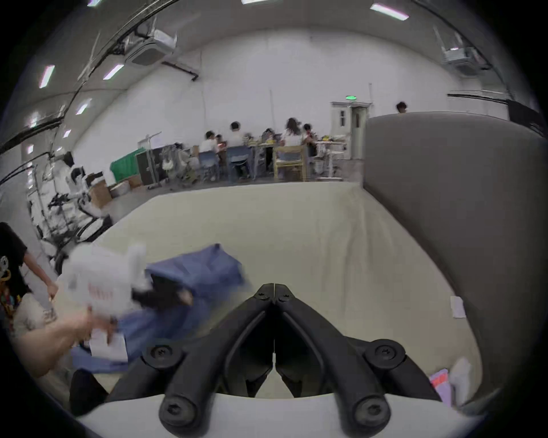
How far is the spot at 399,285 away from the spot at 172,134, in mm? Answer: 7776
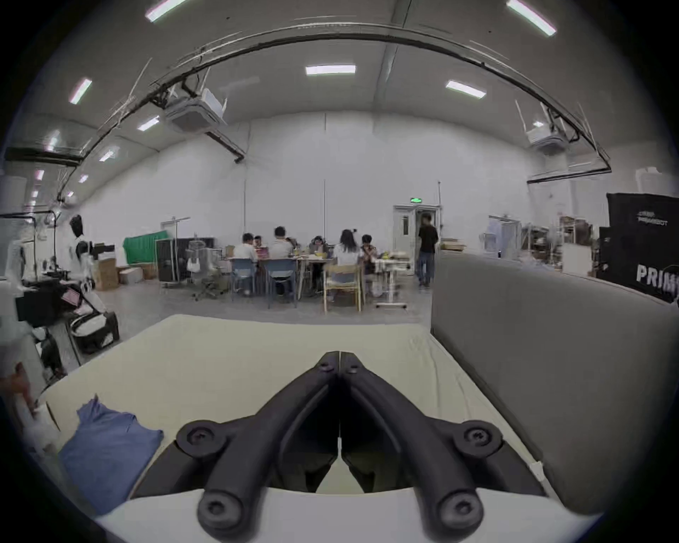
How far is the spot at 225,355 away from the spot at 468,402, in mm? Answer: 1092
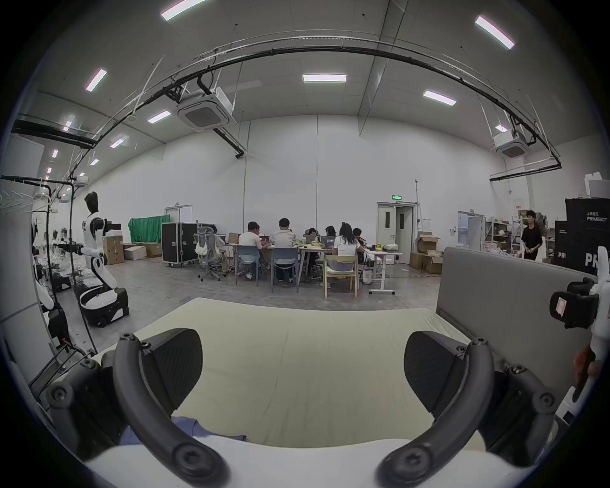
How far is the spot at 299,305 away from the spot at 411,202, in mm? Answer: 5464
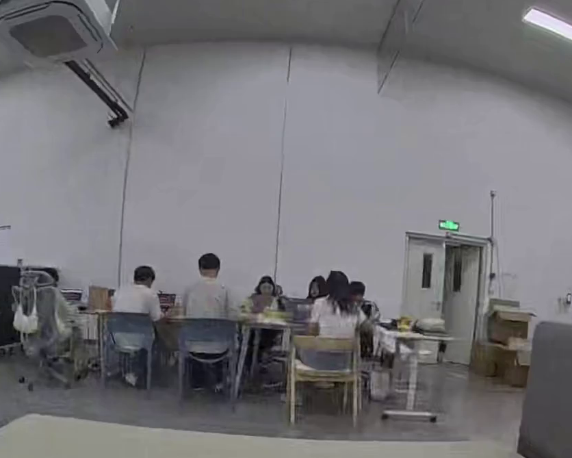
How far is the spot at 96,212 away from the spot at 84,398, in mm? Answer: 3896
